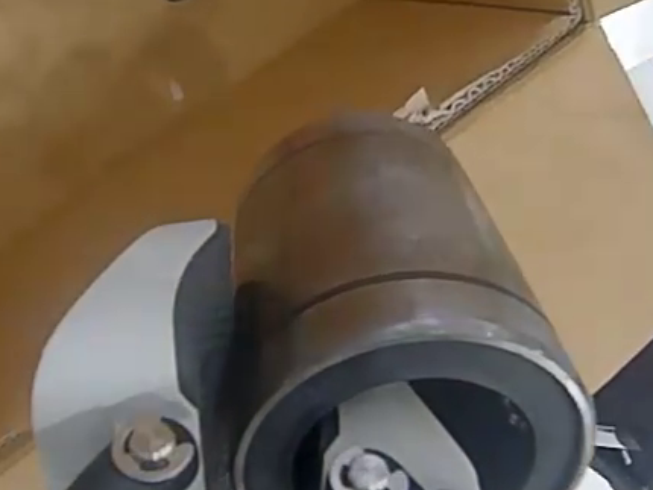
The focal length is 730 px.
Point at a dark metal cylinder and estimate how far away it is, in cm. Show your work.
Pixel: (372, 267)
Edges: (242, 335), (555, 335)
Size in pixels = 555 - 242 = 313 px
Actual size ~ 4.7 cm
Depth = focal length * actual size / size in pixels = 730 * 4.7 / 313 = 11.0 cm
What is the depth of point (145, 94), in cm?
37.2
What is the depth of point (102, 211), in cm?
34.7
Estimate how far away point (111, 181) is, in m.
0.370
